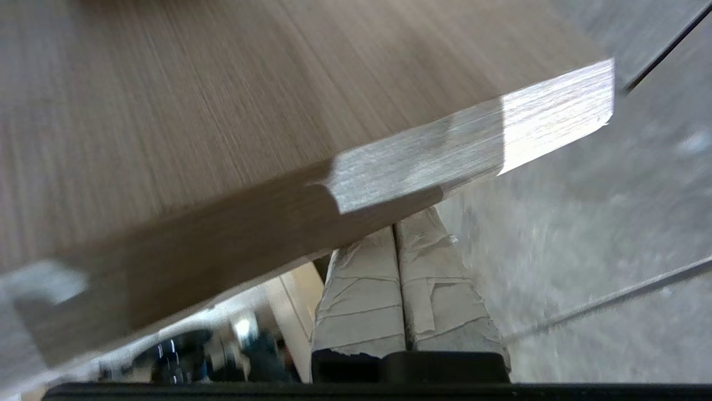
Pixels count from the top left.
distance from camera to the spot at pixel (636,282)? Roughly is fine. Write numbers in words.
twenty-one centimetres
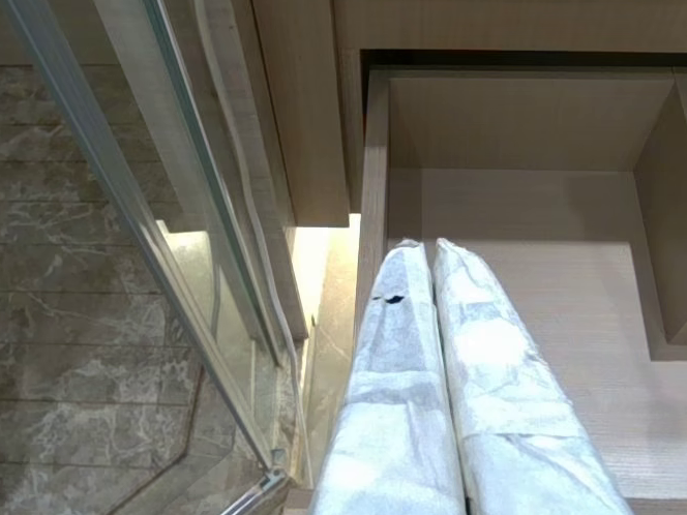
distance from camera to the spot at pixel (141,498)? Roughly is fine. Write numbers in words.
seventy-one centimetres
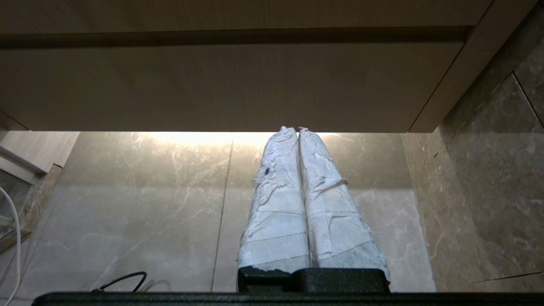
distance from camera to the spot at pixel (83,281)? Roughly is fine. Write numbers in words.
seventy-one centimetres
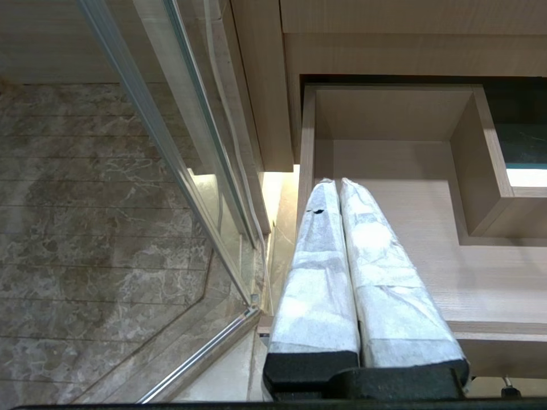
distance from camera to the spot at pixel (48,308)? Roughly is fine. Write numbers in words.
seventy-six centimetres
